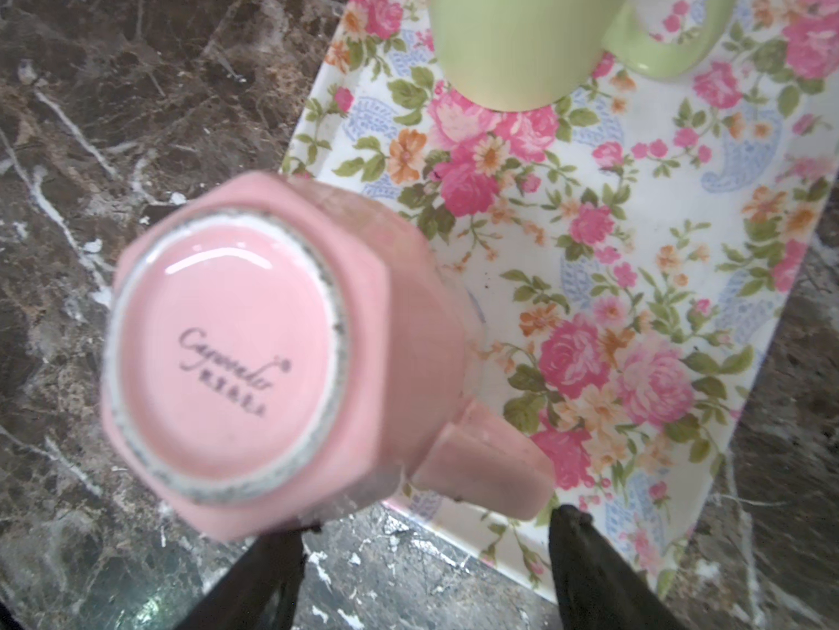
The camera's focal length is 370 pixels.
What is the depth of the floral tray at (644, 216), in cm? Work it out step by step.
True size ≈ 21.4 cm
Opposite edges: (308, 99), (789, 293)
Apparent size = √((789 − 308)² + (293 − 99)²) = 519 px
Distance from the camera = focal length × true size ÷ apparent size = 370 × 21.4 ÷ 519 = 15.3 cm
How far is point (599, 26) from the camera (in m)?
0.14
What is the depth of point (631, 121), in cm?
16.3
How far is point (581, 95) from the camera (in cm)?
16.7
